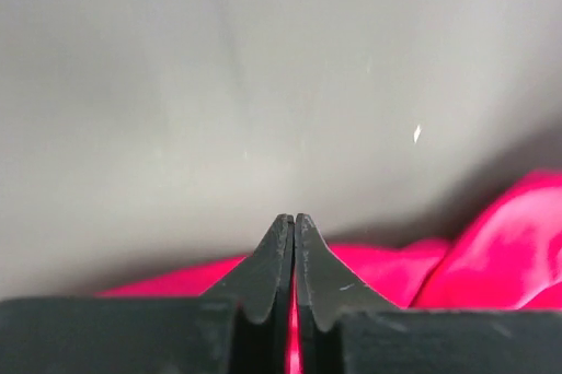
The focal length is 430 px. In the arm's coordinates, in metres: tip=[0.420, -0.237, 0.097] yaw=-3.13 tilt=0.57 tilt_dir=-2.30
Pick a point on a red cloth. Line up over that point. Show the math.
Red cloth: pixel (557, 235)
Where the gripper would land: (234, 145)
Error right in the picture: about 0.196 m
Error up in the picture: about -0.079 m
Picture right, in the arm's axes = (cos(yaw), sin(yaw)) = (cos(-3.13), sin(-3.13)) = (-1.000, -0.012)
Picture up, in the arm's axes = (-sin(yaw), cos(yaw)) = (0.012, -1.000)
Move = error right * picture right + error up * picture up = 0.196 * (-1.000, -0.012) + (-0.079) * (0.012, -1.000) = (-0.197, 0.077) m
New position = tip + move = (0.420, -0.237) + (-0.197, 0.077) = (0.223, -0.160) m
Length of the move = sqrt((-0.197)^2 + 0.077^2) = 0.212 m
Lined up to begin with (within 0.02 m)? 0.212 >= 0.02, so no
